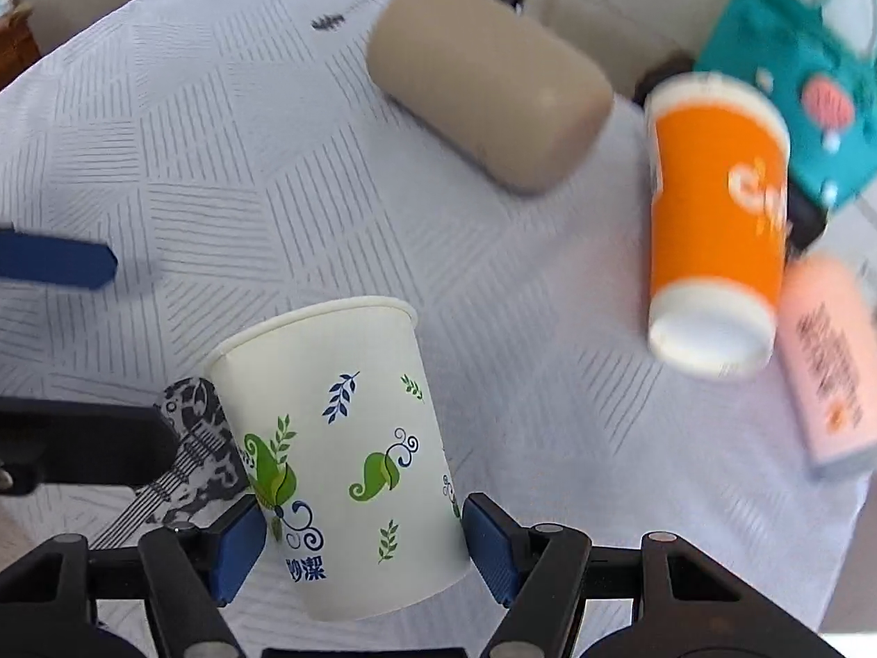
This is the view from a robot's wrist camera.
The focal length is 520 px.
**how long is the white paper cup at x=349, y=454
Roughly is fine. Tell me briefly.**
72 millimetres, roughly.

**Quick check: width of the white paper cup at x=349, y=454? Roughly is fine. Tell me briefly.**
I'd put it at 46 millimetres.

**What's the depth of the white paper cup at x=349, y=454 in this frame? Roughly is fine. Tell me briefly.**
It's 112 millimetres away.

